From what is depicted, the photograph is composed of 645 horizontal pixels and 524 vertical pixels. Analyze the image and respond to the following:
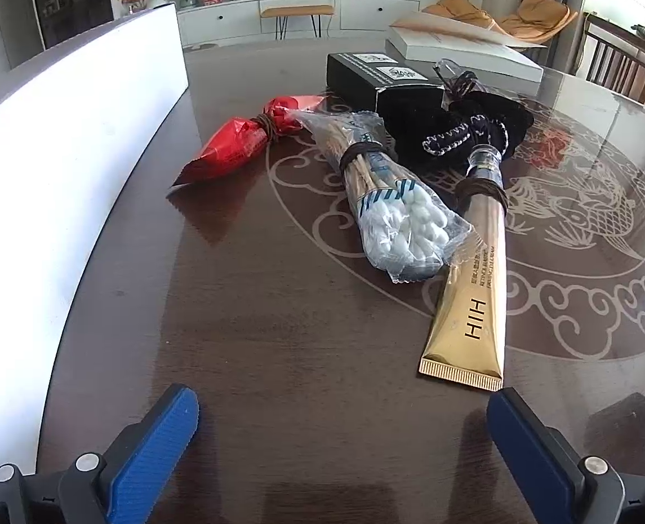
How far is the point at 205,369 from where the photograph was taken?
0.122m

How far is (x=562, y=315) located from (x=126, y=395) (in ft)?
0.636

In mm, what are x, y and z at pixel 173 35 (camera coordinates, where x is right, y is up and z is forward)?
(-148, 225, 265)

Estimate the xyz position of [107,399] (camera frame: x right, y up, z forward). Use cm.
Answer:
(-8.8, -5.3, 11.2)

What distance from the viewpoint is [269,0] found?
2.063 meters

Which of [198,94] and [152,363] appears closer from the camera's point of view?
[152,363]

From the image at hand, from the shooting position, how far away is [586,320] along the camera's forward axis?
0.131 m

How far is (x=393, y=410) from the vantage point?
111 mm

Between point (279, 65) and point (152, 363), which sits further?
point (279, 65)

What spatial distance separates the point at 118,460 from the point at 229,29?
2.937 m

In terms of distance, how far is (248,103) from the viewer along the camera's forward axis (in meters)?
0.280

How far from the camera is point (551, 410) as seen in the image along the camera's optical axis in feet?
0.345

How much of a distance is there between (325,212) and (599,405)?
6.37 inches

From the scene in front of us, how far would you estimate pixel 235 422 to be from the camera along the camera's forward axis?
10.9 centimetres

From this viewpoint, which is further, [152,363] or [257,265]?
[257,265]

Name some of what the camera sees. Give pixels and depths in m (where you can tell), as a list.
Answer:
- red packet (241, 142): 0.197 m
- black velvet pouch (461, 131): 0.177 m
- white board (39, 170)
- gold cream tube (478, 294): 0.129 m
- black box (382, 74): 0.232 m

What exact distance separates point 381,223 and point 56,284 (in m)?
0.151

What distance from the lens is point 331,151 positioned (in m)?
0.184
